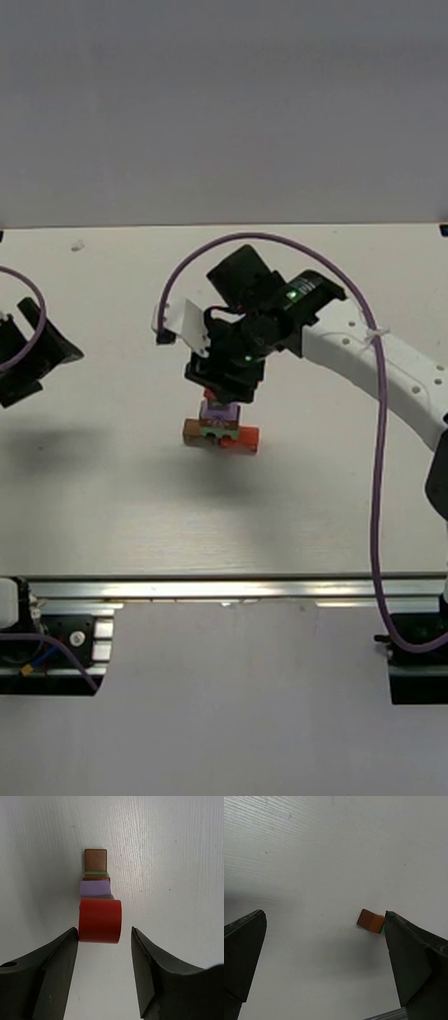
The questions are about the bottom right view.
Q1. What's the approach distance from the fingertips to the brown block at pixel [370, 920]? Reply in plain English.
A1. Moving straight along its axis, the tool tip reaches the level of the brown block at pixel [370, 920] after 10.4cm.

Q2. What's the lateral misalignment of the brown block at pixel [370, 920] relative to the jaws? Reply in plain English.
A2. Relative to the jaws, the side-to-side position of the brown block at pixel [370, 920] is 6.8cm to the right.

